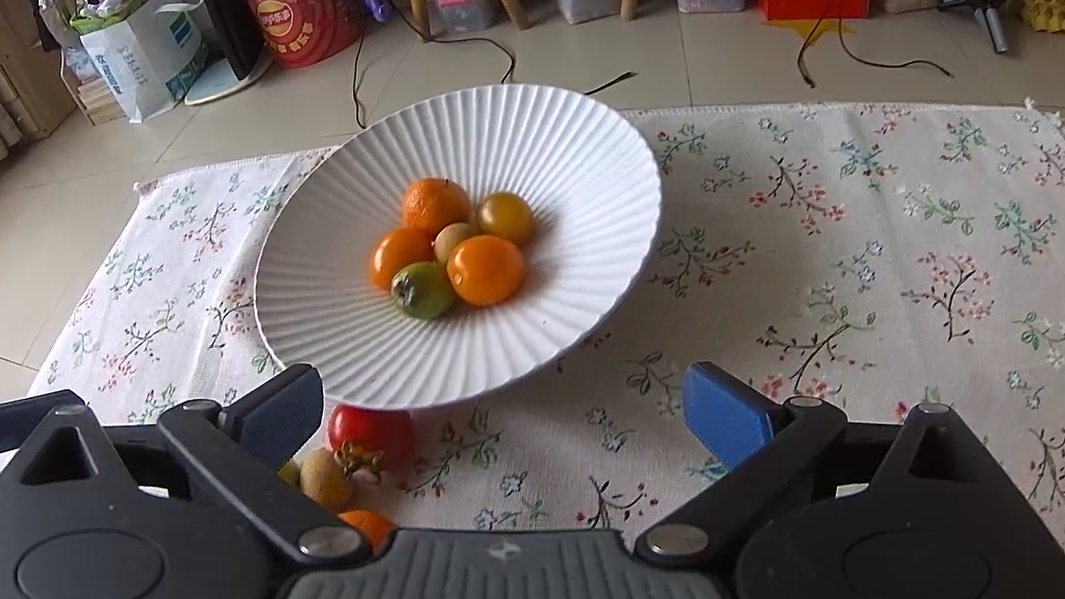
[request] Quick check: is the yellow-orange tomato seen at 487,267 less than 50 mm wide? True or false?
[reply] true
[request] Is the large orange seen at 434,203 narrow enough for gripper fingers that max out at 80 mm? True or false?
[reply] true
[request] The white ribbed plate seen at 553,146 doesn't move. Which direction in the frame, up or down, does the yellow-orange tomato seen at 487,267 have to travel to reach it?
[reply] up
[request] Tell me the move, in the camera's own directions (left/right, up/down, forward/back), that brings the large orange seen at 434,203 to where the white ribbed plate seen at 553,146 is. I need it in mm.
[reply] right 62 mm / up 32 mm / forward 18 mm
